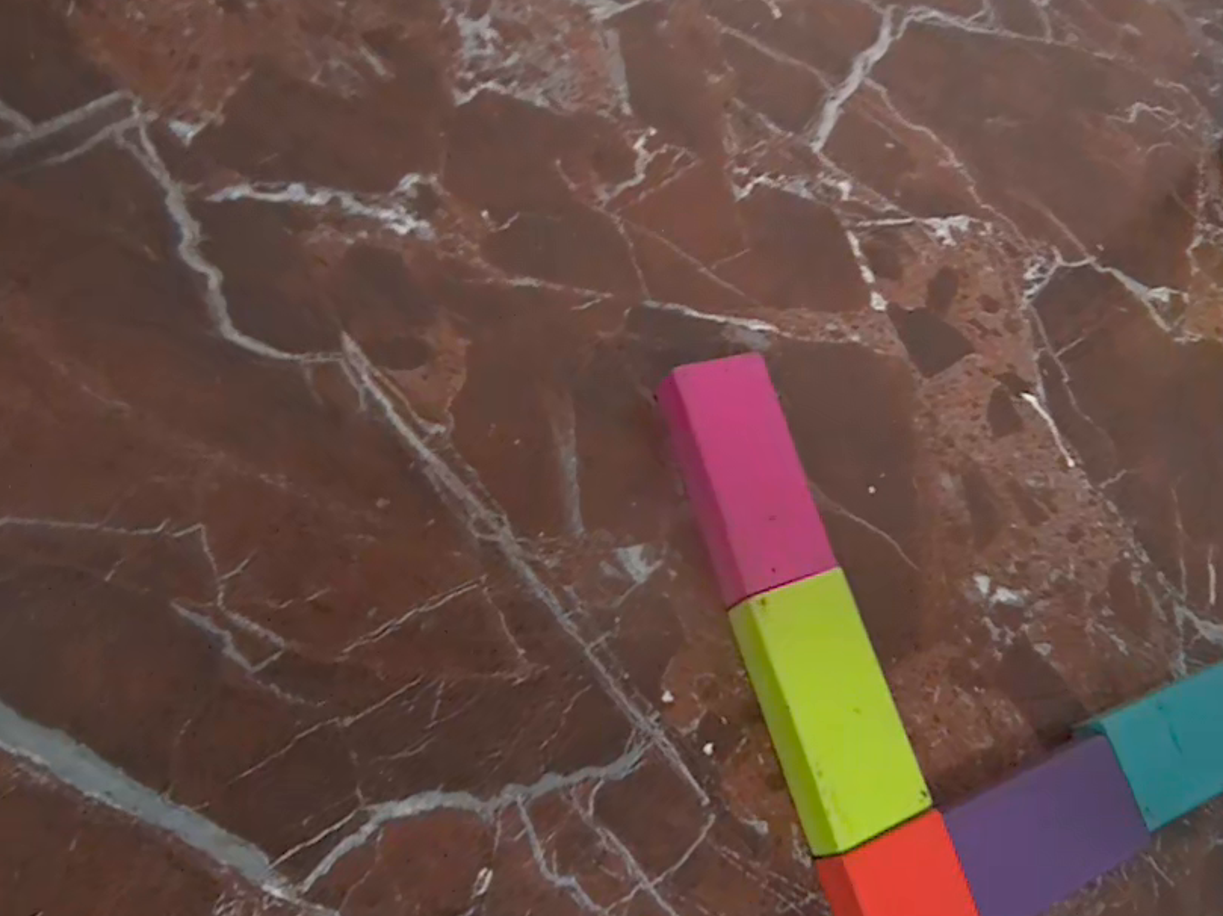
the magenta block at (733, 446) size along longest axis - 5.9 cm
the magenta block at (733, 446) measured width - 3.1 cm
the lime green block at (805, 641) width (real) - 3.2 cm
the lime green block at (805, 641) range from camera - 25.6 cm
